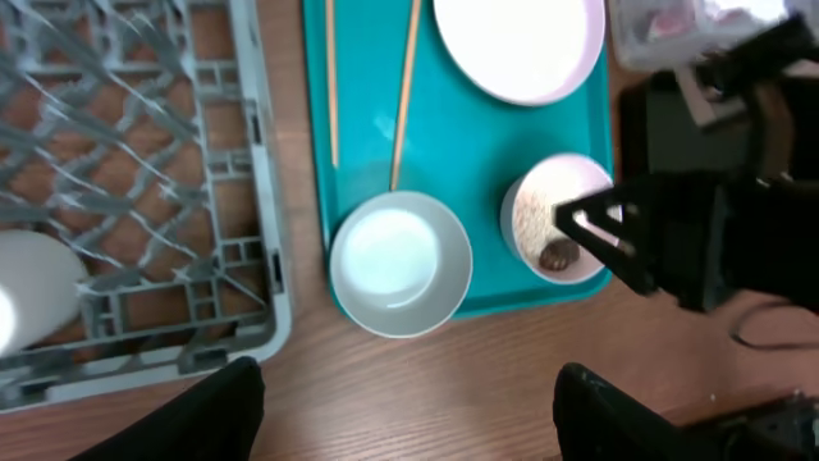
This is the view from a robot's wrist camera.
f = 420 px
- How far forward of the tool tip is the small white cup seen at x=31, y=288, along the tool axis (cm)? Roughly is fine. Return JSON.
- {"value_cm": 13}
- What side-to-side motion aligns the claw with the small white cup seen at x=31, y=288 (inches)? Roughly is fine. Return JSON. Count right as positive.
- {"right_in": -9}
